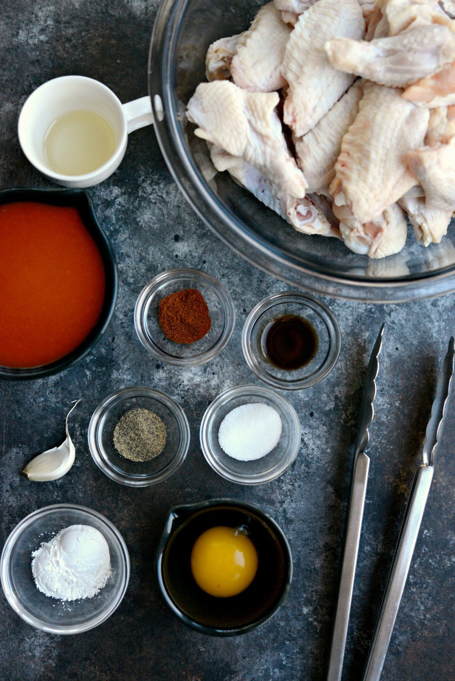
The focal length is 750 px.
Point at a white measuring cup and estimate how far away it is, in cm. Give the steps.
Position in the image: (75, 100)
Endpoints: (18, 130), (151, 114)
Size in pixels = √((151 - 18)² + (130 - 114)²) = 134 px
Physical size ≈ 7.7 cm
Distance from the camera = focal length · physical size / size in pixels = 750 · 7.7 / 134 = 43.1 cm
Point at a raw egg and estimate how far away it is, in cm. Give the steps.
Position in the image: (224, 561)
Endpoints: (223, 525), (224, 597)
Size in pixels = √((224 - 223)² + (597 - 525)²) = 72 px
Physical size ≈ 4.4 cm
Distance from the camera = focal length · physical size / size in pixels = 750 · 4.4 / 72 = 45.8 cm
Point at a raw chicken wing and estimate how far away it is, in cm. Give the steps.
Position in the image: (378, 153)
Endpoints: (357, 219), (398, 91)
Size in pixels = √((398 - 357)² + (219 - 91)²) = 134 px
Physical size ≈ 6.8 cm
Distance from the camera = focal length · physical size / size in pixels = 750 · 6.8 / 134 = 38.1 cm
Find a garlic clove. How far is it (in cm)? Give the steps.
Position in the image: (53, 459)
Endpoints: (35, 481), (80, 400)
Size in pixels = √((80 - 35)² + (481 - 400)²) = 93 px
Physical size ≈ 5.7 cm
Distance from the camera = focal length · physical size / size in pixels = 750 · 5.7 / 93 = 46.0 cm
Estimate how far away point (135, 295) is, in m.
0.466
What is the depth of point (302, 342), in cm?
47.2
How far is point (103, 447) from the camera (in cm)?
47.1
